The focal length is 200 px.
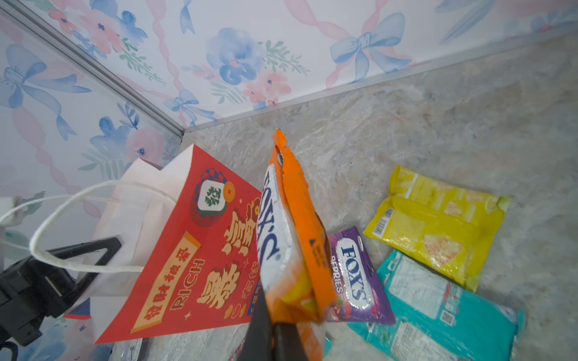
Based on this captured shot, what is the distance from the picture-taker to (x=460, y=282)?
272mm

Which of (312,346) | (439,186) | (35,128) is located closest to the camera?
(312,346)

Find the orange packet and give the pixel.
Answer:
(300, 225)

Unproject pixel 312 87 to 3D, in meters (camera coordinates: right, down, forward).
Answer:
(0.105, -0.238, 0.547)

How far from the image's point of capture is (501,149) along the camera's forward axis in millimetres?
316

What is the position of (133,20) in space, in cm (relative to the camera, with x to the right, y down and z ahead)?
(-32.1, -34.6, 46.4)

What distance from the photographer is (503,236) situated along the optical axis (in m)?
0.281

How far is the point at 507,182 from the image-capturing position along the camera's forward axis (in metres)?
0.299

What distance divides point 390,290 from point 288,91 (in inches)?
19.48

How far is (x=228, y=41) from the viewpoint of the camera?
0.476 m

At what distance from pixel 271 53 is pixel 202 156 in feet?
1.213

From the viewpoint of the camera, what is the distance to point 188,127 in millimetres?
806

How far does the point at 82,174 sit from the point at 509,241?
900mm

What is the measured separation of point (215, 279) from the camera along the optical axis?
0.271 meters

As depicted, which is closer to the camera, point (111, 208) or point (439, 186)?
point (111, 208)

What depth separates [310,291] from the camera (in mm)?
75

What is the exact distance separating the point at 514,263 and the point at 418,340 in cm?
15.8

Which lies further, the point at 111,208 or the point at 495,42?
the point at 495,42
